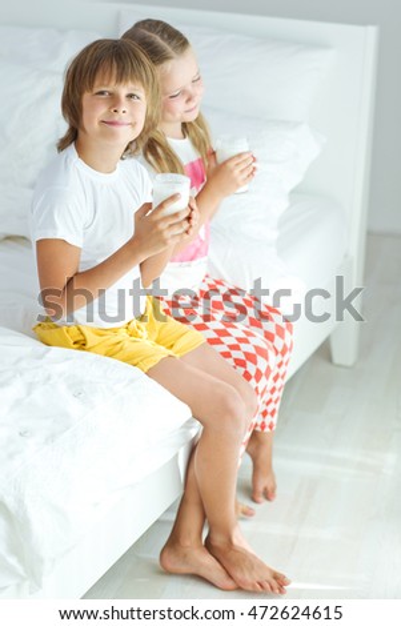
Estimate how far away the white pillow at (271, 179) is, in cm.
288.1
